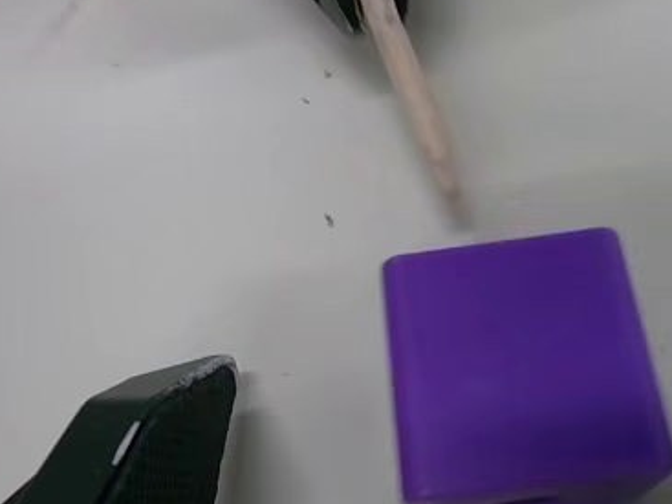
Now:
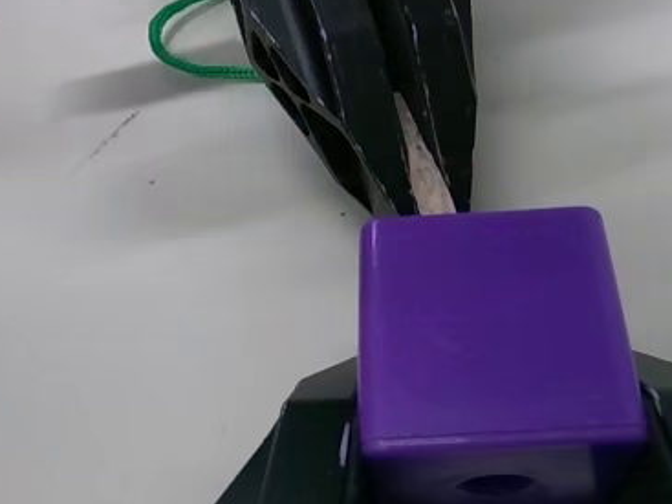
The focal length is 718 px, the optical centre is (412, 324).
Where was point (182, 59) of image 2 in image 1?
out of view
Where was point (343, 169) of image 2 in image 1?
moved
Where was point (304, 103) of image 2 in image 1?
moved
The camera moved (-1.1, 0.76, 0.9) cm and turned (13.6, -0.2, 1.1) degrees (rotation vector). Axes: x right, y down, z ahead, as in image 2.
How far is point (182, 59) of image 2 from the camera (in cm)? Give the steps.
In image 1: out of view, so can't triangulate
Depth ≈ 15.9 cm
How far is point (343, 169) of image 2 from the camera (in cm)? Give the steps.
In image 1: it moved, so can't triangulate
Depth ≈ 11.4 cm
